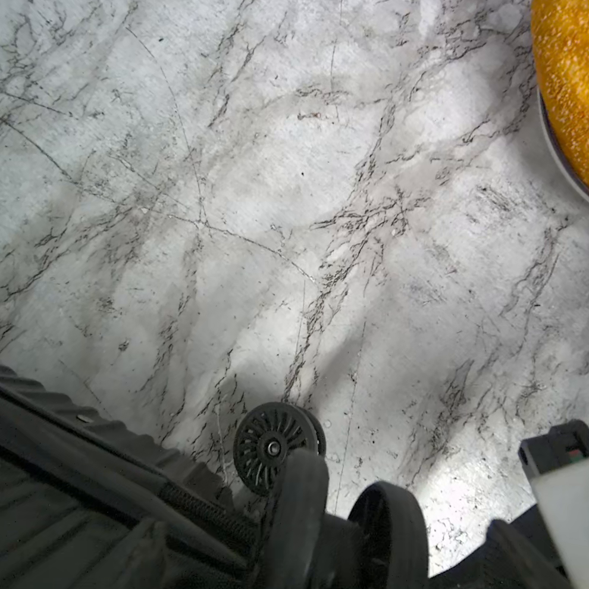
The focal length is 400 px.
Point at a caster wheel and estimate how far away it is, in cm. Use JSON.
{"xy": [293, 513], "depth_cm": 8.8}
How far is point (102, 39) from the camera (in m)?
0.285
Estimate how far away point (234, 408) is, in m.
0.273
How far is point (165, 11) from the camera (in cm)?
29.3
